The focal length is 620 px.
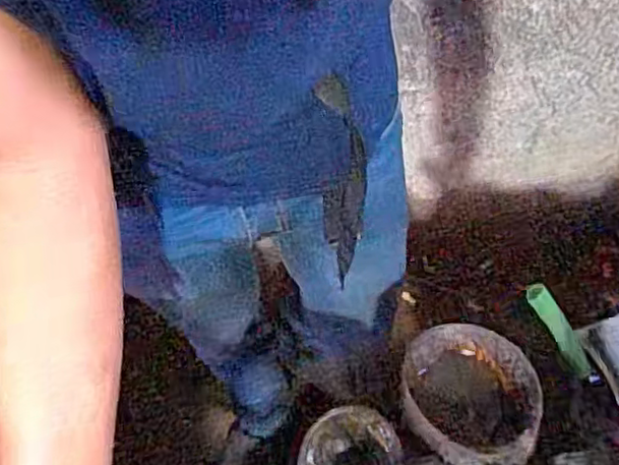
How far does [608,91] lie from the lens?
106.5 cm

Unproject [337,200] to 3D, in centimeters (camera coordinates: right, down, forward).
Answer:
(2.9, -3.5, 59.0)

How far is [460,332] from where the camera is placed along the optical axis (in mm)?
601

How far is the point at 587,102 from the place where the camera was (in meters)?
1.084

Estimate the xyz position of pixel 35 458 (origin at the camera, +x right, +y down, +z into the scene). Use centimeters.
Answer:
(-12.9, 10.2, 32.5)

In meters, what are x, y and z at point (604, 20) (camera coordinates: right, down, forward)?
(0.473, -0.341, 0.928)

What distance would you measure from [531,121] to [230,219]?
740 millimetres

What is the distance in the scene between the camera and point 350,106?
1.501 feet

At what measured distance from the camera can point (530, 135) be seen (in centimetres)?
114.3

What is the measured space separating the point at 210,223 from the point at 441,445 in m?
0.268

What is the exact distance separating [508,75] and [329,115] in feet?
2.125

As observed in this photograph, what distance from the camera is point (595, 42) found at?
0.961 meters

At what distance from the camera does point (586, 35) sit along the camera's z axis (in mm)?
947

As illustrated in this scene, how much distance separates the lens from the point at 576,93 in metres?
1.056

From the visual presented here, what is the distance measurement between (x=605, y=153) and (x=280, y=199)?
0.922 meters

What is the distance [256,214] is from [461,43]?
53.9 centimetres

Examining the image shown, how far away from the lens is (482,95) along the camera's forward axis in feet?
3.406
